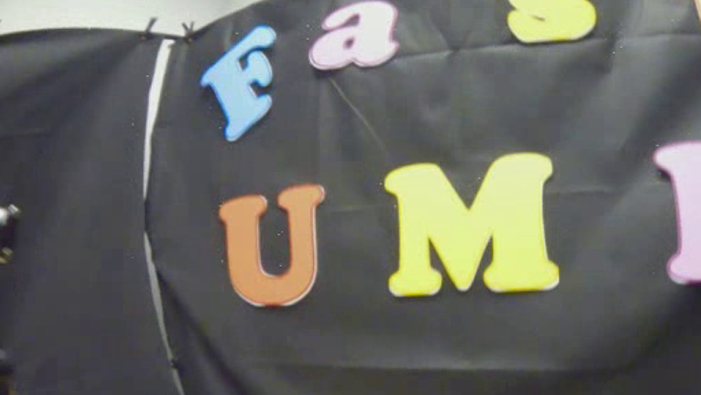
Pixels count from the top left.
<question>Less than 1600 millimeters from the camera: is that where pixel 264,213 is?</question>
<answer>Yes.</answer>
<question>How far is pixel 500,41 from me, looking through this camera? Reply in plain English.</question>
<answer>Measured from the camera, pixel 500,41 is 894 millimeters away.</answer>
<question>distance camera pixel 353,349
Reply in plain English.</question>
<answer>The camera depth at pixel 353,349 is 908 millimeters.</answer>
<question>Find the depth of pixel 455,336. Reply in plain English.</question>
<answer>The camera depth at pixel 455,336 is 807 millimeters.</answer>
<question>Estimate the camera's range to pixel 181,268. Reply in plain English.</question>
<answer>Relative to the camera, pixel 181,268 sits at a depth of 1225 millimeters.</answer>
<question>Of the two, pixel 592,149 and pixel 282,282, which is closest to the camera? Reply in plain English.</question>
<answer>Between pixel 592,149 and pixel 282,282, the one closer to the camera is pixel 592,149.</answer>
